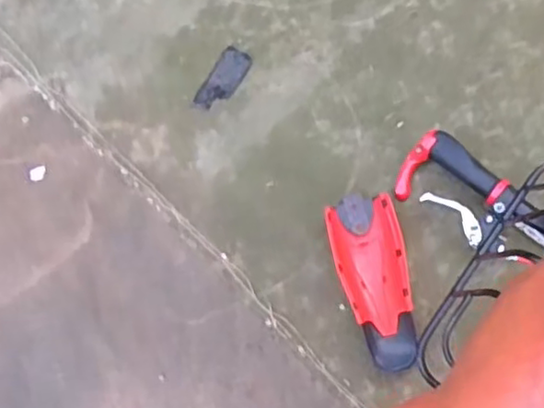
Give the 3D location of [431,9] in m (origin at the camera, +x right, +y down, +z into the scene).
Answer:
(0.200, -0.239, 0.824)

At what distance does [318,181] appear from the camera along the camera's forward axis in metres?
0.786

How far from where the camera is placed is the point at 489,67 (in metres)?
0.795

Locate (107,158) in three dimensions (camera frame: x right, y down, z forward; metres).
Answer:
(-0.193, -0.050, 0.844)

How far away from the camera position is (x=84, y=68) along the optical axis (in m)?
0.880

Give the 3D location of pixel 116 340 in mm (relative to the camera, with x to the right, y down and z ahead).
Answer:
(-178, 161, 788)

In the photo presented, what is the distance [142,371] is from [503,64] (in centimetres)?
56.6

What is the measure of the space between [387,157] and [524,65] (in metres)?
0.205

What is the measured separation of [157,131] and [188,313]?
228mm

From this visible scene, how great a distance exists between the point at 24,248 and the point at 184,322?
0.691 ft

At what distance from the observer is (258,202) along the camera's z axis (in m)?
0.790

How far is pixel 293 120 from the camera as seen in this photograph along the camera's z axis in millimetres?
816

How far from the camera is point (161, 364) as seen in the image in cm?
76.9

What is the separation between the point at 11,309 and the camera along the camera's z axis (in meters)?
0.812

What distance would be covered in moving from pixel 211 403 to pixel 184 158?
0.294 meters

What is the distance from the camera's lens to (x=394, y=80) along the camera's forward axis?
0.810 m

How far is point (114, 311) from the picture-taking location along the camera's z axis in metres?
0.796

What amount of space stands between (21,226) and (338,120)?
0.397 metres
